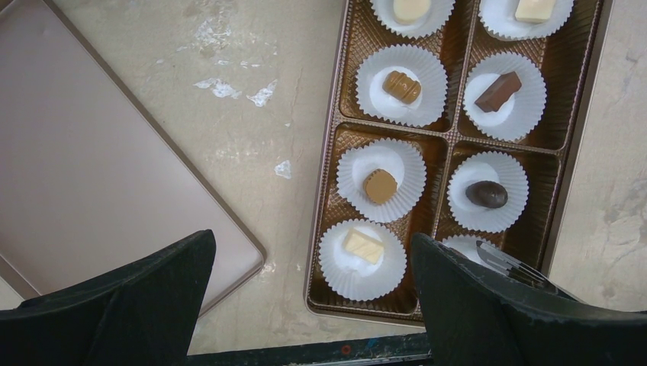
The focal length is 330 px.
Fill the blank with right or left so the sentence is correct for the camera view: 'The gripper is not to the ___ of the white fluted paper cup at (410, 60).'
right
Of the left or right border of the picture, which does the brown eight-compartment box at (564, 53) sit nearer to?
right
